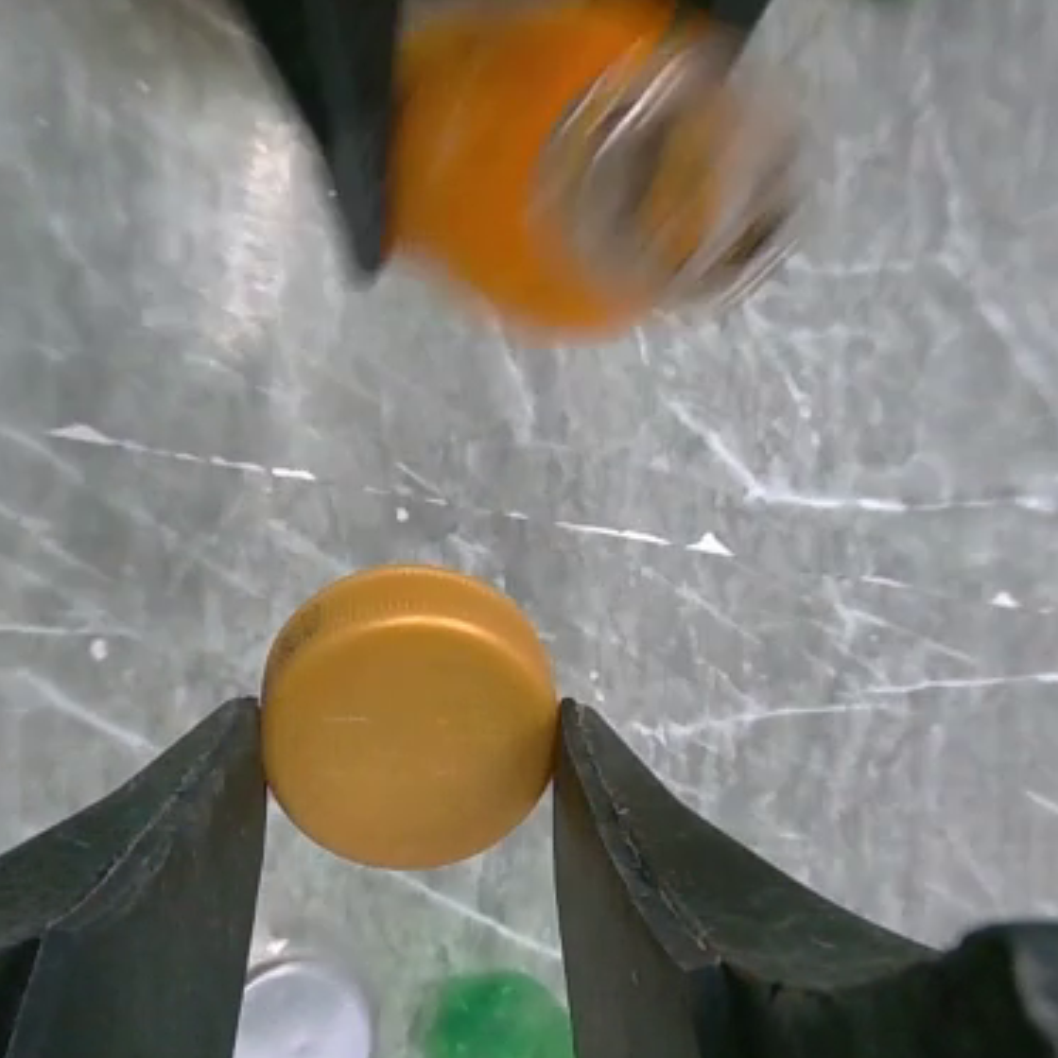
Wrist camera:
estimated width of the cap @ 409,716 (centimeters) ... 3.7
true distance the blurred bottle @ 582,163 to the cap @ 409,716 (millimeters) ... 98
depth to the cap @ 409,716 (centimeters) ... 13.9
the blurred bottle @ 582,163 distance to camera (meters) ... 0.180
